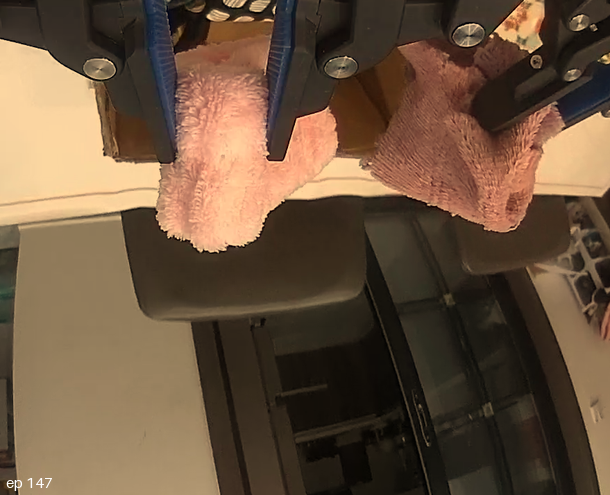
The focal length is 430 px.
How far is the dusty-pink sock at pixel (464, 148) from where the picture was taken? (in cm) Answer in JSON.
{"answer_cm": 14.9}

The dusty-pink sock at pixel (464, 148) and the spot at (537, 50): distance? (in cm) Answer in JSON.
{"answer_cm": 4.8}

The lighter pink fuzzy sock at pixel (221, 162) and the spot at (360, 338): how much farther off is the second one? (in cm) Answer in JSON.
{"answer_cm": 344.0}

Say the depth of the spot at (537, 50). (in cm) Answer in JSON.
{"answer_cm": 11.4}

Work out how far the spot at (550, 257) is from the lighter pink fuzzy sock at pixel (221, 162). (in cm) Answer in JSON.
{"answer_cm": 90.3}

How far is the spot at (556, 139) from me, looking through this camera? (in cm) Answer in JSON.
{"answer_cm": 65.2}

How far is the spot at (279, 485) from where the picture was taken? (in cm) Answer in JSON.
{"answer_cm": 128.8}

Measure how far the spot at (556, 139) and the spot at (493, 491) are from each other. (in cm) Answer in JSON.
{"answer_cm": 134.0}

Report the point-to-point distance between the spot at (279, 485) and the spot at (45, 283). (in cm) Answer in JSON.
{"answer_cm": 105.0}

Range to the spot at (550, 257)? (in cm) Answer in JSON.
{"answer_cm": 81.5}

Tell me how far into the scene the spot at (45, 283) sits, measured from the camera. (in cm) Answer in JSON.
{"answer_cm": 122.3}

